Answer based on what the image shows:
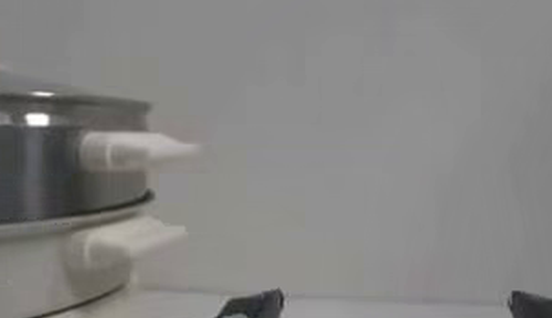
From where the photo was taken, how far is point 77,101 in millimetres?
384

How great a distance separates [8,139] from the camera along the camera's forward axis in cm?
35.4

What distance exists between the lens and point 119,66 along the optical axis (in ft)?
2.469

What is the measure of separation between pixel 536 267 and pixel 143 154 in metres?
0.492

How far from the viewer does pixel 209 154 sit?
735 millimetres

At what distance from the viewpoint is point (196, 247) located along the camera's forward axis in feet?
2.448

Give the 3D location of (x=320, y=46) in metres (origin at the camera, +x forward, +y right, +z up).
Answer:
(0.697, 0.054, 0.130)

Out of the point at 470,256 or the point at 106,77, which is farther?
the point at 106,77

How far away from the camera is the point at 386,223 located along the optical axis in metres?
0.696

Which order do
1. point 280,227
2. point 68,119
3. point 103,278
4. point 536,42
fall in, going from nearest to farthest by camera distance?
point 68,119, point 103,278, point 536,42, point 280,227

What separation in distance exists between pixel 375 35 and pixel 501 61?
0.148 metres

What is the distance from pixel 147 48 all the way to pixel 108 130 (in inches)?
14.25

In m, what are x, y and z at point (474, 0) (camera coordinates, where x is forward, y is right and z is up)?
(0.656, 0.226, 0.180)

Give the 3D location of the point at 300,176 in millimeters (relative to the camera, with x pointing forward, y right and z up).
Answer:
(713, 31, -21)

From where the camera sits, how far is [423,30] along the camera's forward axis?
67.1 cm

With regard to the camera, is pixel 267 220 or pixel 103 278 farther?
pixel 267 220

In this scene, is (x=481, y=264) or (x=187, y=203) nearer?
(x=481, y=264)

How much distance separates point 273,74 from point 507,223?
0.326m

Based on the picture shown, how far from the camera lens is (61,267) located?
381mm

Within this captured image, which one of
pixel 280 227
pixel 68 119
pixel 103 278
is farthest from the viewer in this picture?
pixel 280 227

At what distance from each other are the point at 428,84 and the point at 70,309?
1.474 ft

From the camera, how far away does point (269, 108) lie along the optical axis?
0.716 m

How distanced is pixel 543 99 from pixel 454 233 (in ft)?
0.610
